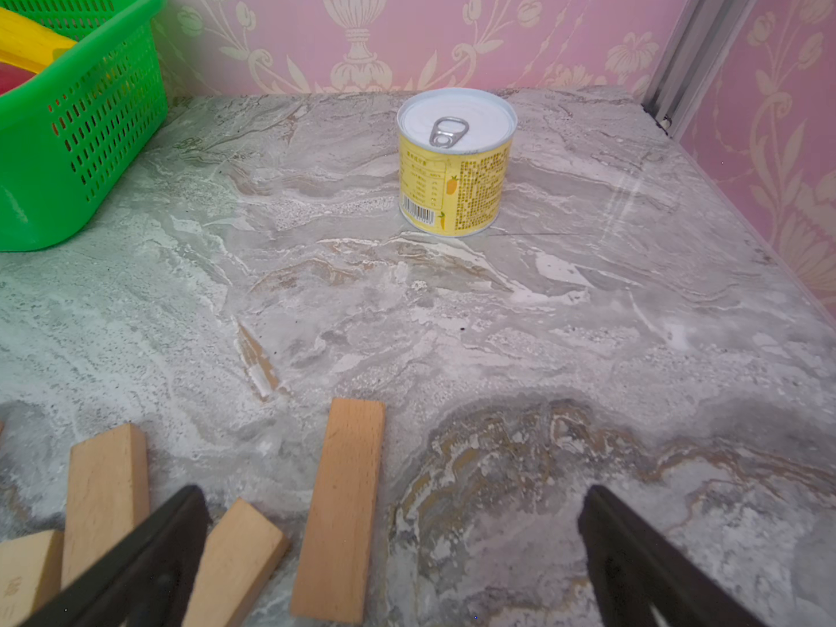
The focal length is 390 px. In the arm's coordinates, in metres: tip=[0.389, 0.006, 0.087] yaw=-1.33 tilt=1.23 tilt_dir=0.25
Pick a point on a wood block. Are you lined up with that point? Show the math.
Wood block: pixel (333, 569)
Going straight down, the gripper lands at: (393, 571)
Gap right in the picture ≈ -0.021 m
Gap up in the picture ≈ -0.002 m
Picture right, in the arm's axes = (cos(yaw), sin(yaw)) = (cos(-1.33), sin(-1.33)) = (0.238, -0.971)
Picture up, in the arm's axes = (-sin(yaw), cos(yaw)) = (0.971, 0.238)
Move = gap right × picture right + gap up × picture up = -0.021 × (0.238, -0.971) + (-0.002) × (0.971, 0.238) = (-0.007, 0.020) m
New position = tip + move = (0.389, 0.006) + (-0.007, 0.020) = (0.382, 0.026) m
Distance to move = √((-0.007)² + 0.020²) = 0.021 m
Lined up (within 0.02 m)? 0.021 ≥ 0.02, so no
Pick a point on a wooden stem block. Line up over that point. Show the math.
Wooden stem block: pixel (107, 473)
Going straight down, the gripper lands at: (393, 571)
Gap right in the picture ≈ -0.117 m
Gap up in the picture ≈ 0.028 m
Picture right, in the arm's axes = (cos(yaw), sin(yaw)) = (cos(-1.33), sin(-1.33)) = (0.238, -0.971)
Picture up, in the arm's axes = (-sin(yaw), cos(yaw)) = (0.971, 0.238)
Move = gap right × picture right + gap up × picture up = -0.117 × (0.238, -0.971) + 0.028 × (0.971, 0.238) = (-0.001, 0.120) m
New position = tip + move = (0.389, 0.006) + (-0.001, 0.120) = (0.388, 0.126) m
Distance to move = √((-0.001)² + 0.120²) = 0.120 m
Lined up to begin with (within 0.02 m)? 0.120 ≥ 0.02, so no
